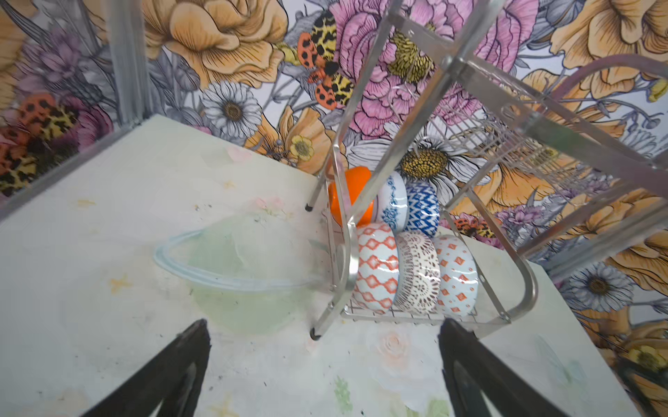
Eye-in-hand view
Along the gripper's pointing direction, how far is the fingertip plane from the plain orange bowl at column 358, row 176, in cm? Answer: Around 29.3 centimetres forward.
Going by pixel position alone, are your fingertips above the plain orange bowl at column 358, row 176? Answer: No.
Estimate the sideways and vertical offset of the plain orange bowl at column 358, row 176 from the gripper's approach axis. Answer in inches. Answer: Shift 2.2 inches right and 1.9 inches down.
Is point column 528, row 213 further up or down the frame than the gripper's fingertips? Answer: Point column 528, row 213 is further up in the frame.
